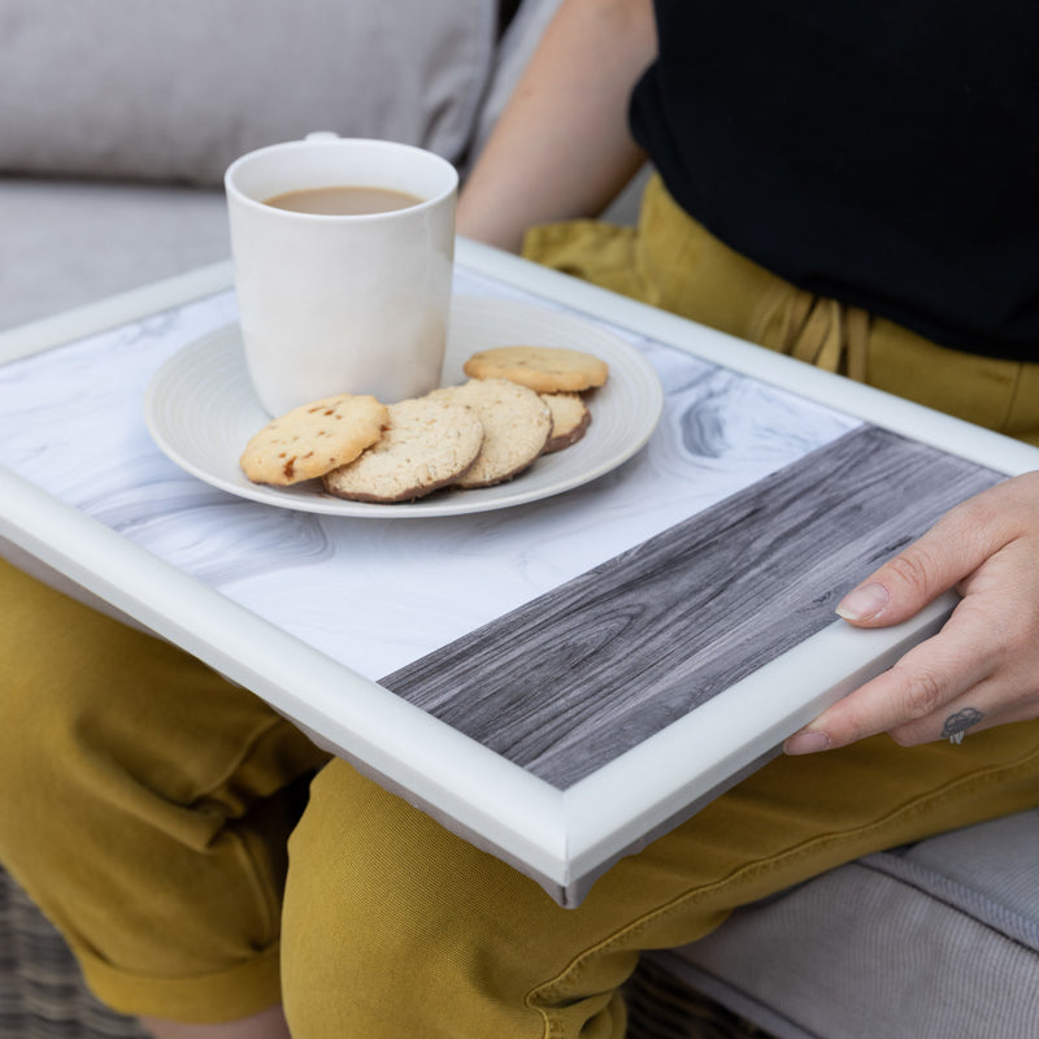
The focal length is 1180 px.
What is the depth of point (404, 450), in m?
0.51
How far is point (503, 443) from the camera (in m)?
0.54
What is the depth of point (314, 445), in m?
0.51
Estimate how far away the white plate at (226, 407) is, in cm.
58.1
